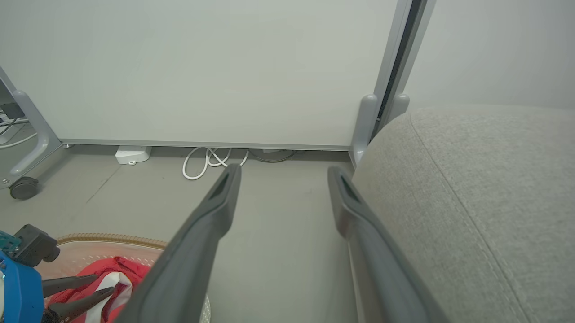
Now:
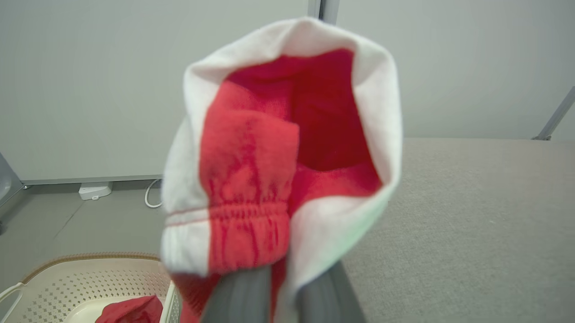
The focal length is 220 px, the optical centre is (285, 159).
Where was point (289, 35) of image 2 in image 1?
moved
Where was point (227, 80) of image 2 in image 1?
moved
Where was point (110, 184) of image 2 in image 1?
[148, 149]
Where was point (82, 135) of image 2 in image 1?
[115, 90]
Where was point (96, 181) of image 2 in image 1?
[134, 145]
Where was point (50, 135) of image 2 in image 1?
[82, 88]
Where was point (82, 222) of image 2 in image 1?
[116, 188]
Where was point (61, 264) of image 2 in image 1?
[72, 243]
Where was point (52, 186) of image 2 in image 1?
[92, 147]
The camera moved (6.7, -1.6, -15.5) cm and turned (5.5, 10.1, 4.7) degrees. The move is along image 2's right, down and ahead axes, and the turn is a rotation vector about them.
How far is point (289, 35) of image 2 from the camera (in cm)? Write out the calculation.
Match in image 1: it moved, so can't triangulate
Estimated depth ≈ 6.4 cm
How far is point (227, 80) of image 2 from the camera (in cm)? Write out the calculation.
Match in image 1: it moved, so can't triangulate
Estimated depth ≈ 7.0 cm
